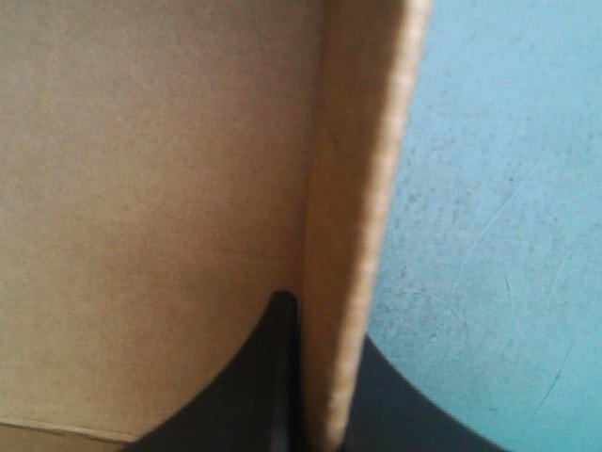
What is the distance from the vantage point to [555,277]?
24.3 cm

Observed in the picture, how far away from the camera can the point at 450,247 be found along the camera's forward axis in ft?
0.79

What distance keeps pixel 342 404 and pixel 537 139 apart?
0.716 ft

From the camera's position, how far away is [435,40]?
0.24 m

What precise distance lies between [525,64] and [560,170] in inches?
2.29

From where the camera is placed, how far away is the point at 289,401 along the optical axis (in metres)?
0.08

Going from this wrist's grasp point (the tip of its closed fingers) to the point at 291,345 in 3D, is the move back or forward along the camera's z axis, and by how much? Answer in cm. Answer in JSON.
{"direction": "back", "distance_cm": 2.9}

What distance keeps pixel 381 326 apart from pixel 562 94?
0.499 feet

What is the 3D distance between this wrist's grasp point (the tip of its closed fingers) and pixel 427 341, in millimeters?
137

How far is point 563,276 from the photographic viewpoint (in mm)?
243

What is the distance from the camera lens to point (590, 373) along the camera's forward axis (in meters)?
0.24

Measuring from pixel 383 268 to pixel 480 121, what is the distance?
91 mm

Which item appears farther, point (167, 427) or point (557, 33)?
point (557, 33)

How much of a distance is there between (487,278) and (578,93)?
107 millimetres

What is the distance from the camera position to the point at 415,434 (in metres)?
0.06

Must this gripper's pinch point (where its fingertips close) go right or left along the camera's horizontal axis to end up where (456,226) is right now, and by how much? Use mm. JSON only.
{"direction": "right", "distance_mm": 79}

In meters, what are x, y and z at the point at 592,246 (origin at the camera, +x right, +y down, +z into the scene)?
(0.152, 0.022, 0.244)

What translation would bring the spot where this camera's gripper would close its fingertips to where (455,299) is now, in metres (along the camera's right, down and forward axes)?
(0.078, 0.017, 0.117)

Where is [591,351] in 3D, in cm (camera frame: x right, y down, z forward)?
(15.1, 7.6, 24.3)

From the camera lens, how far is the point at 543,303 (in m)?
0.24

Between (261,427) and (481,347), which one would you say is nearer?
(261,427)

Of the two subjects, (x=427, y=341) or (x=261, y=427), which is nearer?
(x=261, y=427)

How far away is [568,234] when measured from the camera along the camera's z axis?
0.799 ft

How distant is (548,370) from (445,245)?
0.08m

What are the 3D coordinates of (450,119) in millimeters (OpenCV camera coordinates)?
(77, -44, 241)
